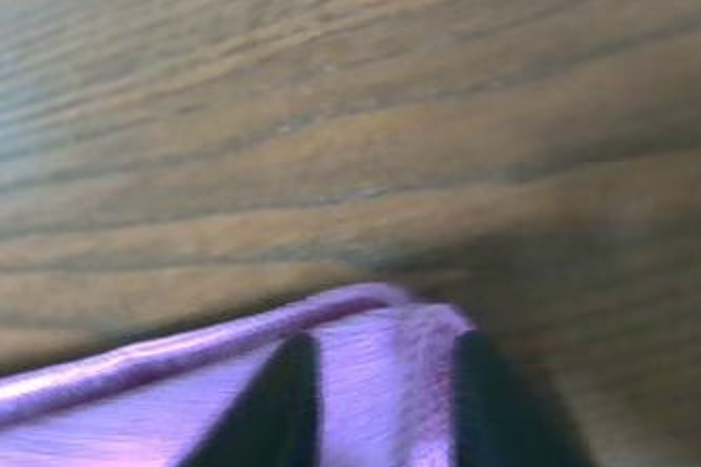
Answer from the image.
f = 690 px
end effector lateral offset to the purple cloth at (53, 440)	3 in left
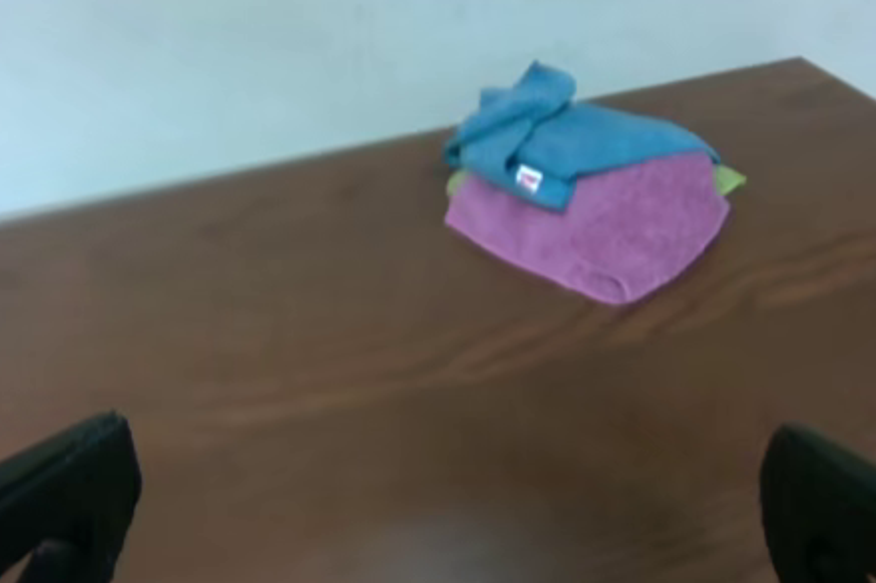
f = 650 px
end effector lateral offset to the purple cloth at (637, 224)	6 in right
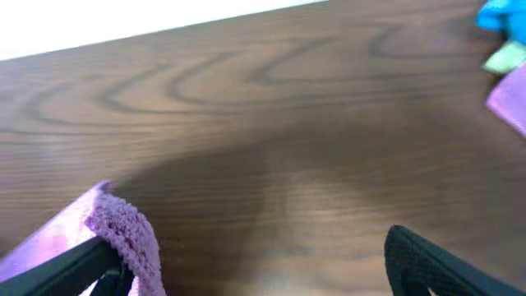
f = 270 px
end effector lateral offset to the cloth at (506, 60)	9 in right
